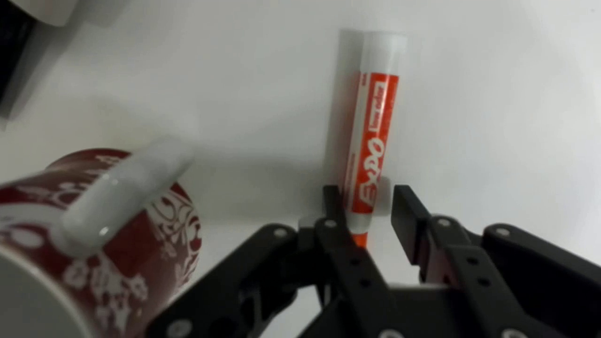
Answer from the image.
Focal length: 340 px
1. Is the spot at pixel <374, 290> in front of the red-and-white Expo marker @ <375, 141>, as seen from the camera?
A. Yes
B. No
A. Yes
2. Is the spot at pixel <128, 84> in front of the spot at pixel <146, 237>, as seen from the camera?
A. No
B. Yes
A. No
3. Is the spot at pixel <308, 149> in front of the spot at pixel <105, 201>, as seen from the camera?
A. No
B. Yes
A. No
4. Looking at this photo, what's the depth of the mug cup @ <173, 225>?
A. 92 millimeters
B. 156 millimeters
B. 156 millimeters
